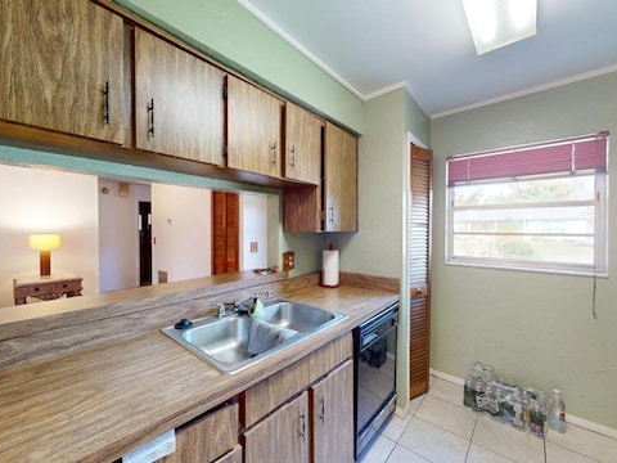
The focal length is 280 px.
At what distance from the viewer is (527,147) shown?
90.4 inches

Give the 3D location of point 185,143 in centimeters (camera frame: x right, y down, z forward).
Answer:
(-53, -38, 112)

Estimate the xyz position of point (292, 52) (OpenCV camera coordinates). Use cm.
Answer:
(-11, -105, 160)

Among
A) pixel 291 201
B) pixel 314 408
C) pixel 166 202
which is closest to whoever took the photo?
pixel 314 408

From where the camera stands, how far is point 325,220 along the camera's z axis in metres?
1.95

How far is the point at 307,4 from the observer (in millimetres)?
1339

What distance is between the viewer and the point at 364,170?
7.55ft

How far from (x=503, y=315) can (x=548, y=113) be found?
154 cm

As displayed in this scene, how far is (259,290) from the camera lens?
181 centimetres

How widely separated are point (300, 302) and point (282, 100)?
124 cm

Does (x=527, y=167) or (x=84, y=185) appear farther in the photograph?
(x=84, y=185)

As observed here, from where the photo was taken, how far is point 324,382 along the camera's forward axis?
1.31 meters

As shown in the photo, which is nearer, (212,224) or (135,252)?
(212,224)

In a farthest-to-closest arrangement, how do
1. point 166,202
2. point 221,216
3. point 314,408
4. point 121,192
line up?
point 121,192 → point 166,202 → point 221,216 → point 314,408

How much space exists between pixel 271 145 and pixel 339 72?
837 millimetres

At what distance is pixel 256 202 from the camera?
244cm

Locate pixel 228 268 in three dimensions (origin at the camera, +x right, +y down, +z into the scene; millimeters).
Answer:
(-903, 397, 2922)

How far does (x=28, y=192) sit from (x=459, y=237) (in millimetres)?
4618

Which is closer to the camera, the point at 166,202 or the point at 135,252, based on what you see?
the point at 166,202

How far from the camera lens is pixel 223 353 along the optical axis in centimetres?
140

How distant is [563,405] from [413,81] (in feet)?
8.32

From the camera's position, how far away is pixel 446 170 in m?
2.60

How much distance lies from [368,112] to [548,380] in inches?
94.4
